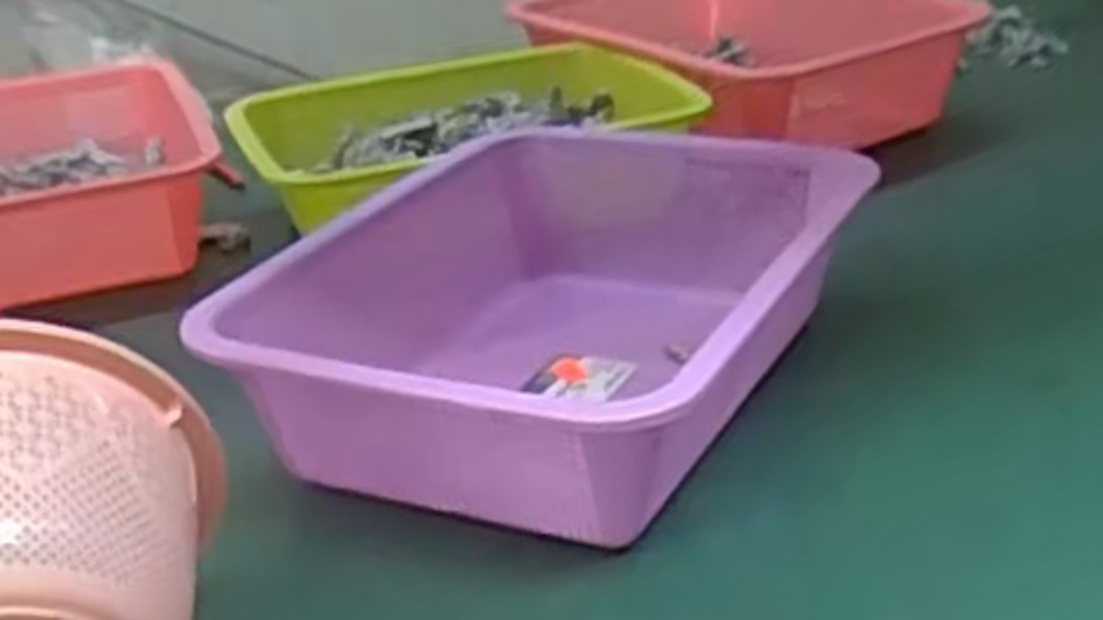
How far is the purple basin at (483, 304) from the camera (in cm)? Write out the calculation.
Edges: (187, 312), (775, 365)
True span ≈ 26.7 cm
Apparent span = √((775 - 187)² + (365 - 312)²) = 590 px
Focal length ≈ 1410 px
Distance = focal length × true span / apparent span = 1410 × 26.7 / 590 = 63.8 cm
